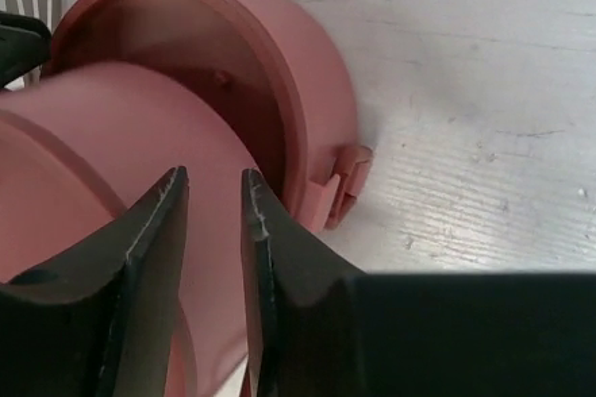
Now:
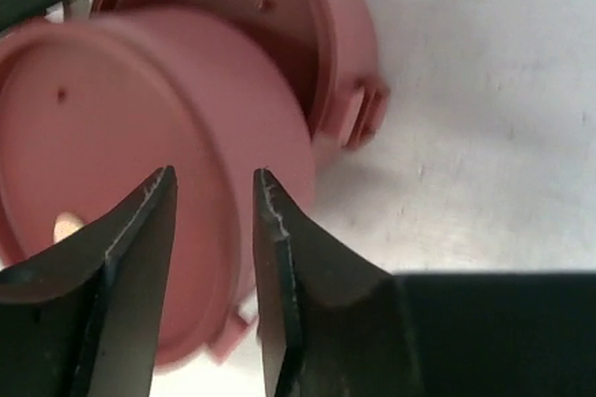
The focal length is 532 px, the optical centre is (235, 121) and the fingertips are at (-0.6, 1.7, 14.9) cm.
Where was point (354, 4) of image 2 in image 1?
[327, 59]
